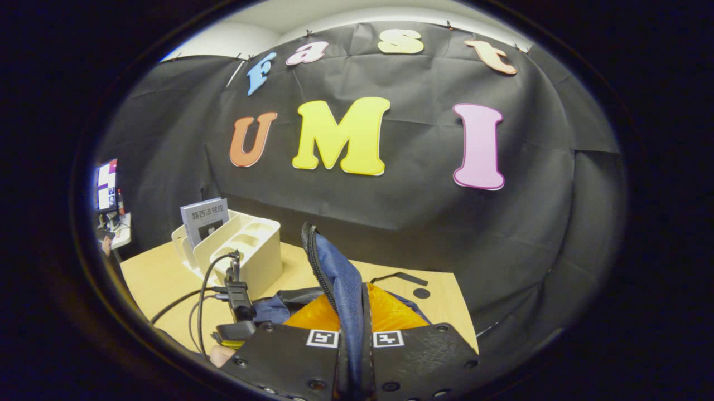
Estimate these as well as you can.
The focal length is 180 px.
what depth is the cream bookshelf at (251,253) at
0.37 m
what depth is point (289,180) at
0.66 m
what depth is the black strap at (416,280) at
0.56 m
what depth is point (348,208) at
0.60 m
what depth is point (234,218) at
0.51 m
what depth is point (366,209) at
0.58 m
